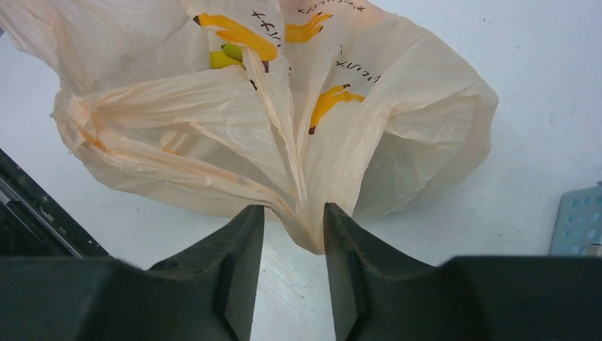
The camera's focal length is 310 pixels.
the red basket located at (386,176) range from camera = not in frame
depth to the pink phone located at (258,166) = not in this picture
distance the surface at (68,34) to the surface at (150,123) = 66 millimeters
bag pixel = (214,136)
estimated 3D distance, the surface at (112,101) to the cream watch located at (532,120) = cream watch not found
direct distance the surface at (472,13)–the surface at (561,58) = 109 millimeters
